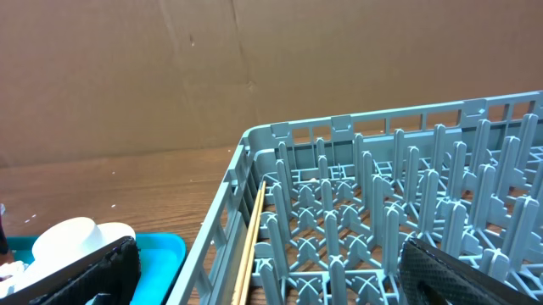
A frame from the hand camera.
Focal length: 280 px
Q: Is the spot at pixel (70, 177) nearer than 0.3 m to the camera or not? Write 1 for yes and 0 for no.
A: 0
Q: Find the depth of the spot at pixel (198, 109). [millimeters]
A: 634 mm from the camera.
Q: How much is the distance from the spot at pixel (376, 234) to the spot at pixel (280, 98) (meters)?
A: Looks like 0.360 m.
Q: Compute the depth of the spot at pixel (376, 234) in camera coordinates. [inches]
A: Somewhere near 12.9 in.
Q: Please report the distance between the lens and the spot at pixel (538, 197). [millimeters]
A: It's 304 mm away.
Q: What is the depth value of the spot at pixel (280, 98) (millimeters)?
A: Roughly 598 mm.
